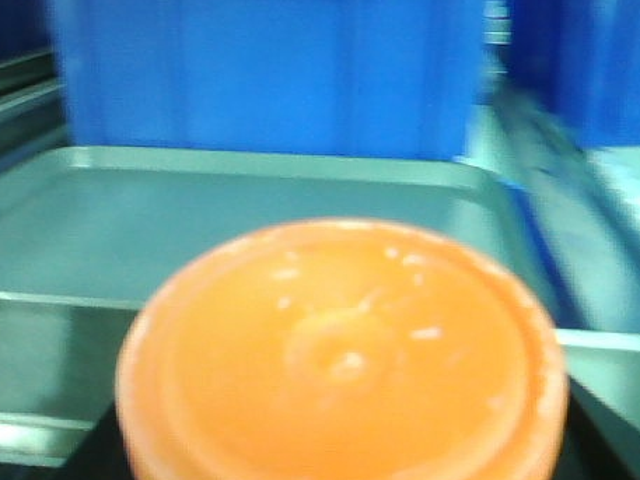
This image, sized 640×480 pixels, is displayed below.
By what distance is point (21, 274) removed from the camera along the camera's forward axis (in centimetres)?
38.1

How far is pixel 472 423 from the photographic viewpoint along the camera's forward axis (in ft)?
0.241

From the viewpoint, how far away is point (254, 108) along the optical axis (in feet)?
1.724

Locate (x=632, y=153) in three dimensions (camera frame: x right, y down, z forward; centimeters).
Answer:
(26.8, -7.5, 59.2)

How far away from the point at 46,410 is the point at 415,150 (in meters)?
0.322

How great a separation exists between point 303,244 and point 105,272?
12.30 inches

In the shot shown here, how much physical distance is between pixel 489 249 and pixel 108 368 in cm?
23.2

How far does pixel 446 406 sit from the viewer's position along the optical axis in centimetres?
7.5

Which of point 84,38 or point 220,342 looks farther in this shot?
point 84,38

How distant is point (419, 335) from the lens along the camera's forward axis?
8.3 cm

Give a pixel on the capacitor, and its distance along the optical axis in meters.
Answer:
[343,377], 0.077 meters

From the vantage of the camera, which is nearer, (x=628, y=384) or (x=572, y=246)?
(x=628, y=384)

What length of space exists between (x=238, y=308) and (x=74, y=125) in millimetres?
507

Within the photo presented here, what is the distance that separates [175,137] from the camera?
0.542m

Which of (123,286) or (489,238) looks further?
(489,238)

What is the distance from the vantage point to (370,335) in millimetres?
83

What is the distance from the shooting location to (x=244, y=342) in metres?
0.082

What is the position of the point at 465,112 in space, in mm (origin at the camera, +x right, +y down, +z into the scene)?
(107, -93, 504)
